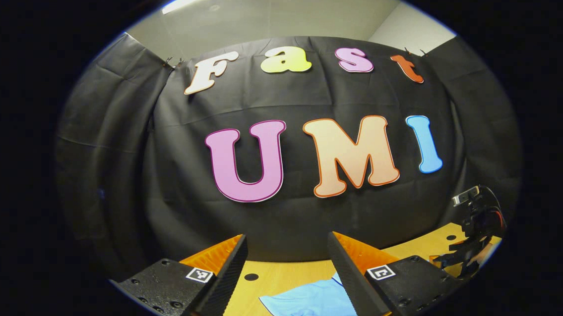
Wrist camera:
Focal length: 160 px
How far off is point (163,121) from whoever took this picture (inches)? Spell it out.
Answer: Twenty-four inches
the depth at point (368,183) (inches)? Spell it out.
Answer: Eighteen inches
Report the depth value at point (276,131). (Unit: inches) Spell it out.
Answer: Twenty inches
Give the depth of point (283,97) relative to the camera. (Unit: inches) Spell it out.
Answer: Twenty-two inches
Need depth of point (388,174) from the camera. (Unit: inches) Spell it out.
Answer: Eighteen inches
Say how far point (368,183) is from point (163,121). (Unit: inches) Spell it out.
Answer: Thirty-six inches
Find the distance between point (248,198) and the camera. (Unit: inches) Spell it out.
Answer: Twenty inches
